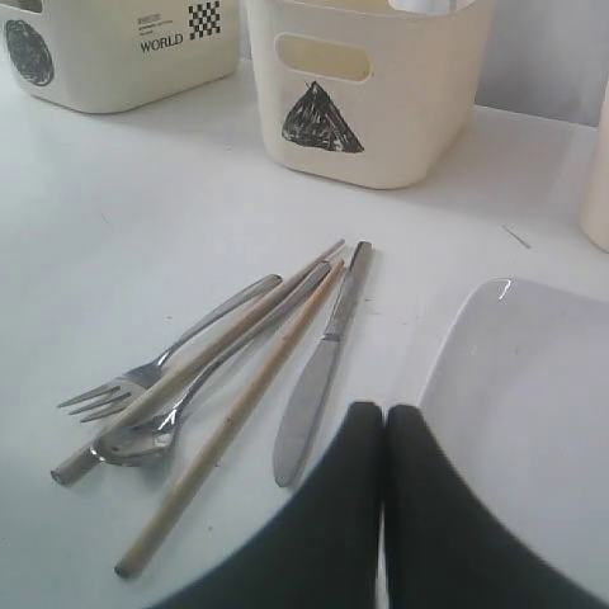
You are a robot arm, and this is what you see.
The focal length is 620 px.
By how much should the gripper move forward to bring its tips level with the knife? 196 mm.
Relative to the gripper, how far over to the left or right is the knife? Left: 43 mm.
